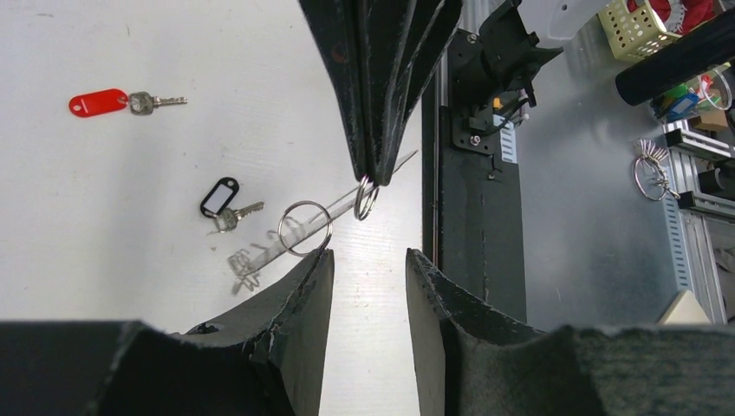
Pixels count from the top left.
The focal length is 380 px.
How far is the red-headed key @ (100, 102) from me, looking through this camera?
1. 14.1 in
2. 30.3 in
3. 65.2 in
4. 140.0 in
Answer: 1
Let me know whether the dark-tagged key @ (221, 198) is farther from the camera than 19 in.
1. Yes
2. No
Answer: 2
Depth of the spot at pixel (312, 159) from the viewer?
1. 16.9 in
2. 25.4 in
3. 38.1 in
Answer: 1
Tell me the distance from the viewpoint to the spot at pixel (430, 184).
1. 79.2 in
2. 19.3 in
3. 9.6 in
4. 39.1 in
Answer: 2
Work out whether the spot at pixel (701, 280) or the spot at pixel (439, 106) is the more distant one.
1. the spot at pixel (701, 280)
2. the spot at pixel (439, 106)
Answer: 1
